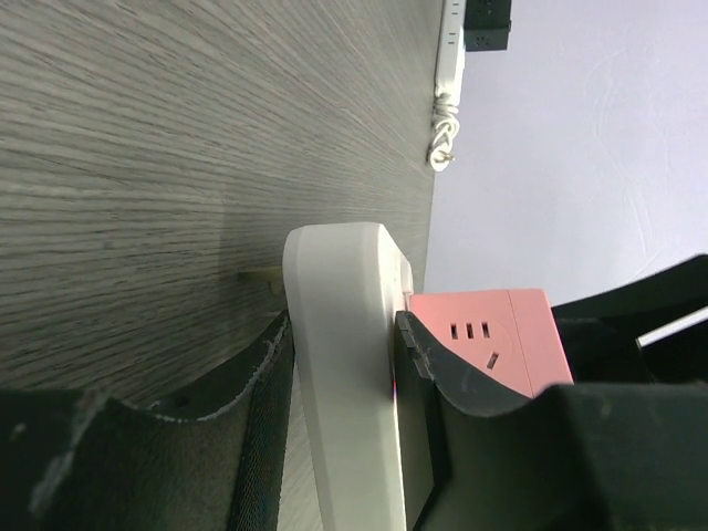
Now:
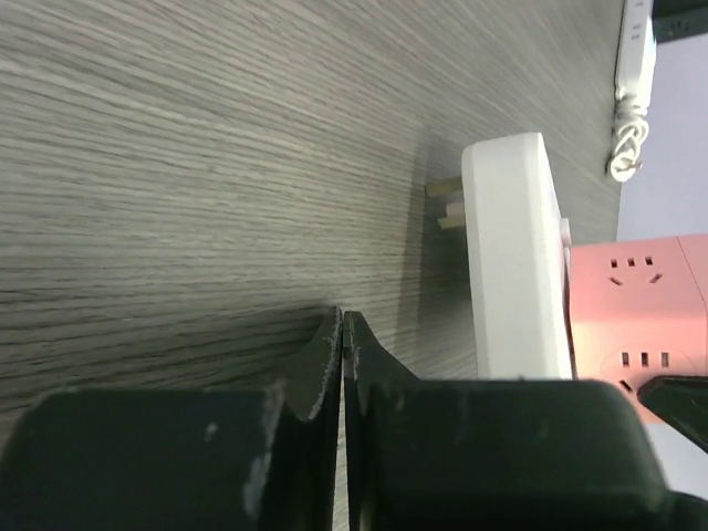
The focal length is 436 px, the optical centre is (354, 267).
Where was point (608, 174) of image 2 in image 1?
[428, 164]
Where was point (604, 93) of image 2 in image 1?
[427, 89]
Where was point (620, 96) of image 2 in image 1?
[438, 94]
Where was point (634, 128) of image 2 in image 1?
[448, 125]
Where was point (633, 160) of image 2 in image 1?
[447, 153]
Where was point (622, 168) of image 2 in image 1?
[439, 160]
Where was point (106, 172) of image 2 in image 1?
out of view
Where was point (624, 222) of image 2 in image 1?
[436, 203]
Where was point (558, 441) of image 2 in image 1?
on the gripper
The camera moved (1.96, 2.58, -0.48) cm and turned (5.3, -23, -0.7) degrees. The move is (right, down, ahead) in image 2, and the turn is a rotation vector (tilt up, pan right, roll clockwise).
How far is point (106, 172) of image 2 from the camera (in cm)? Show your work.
Same point in image 1: out of view, so can't triangulate
Depth: about 9.2 cm
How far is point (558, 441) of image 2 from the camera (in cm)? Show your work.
Same point in image 1: it moves with the camera, so can't triangulate
Depth: about 3.2 cm
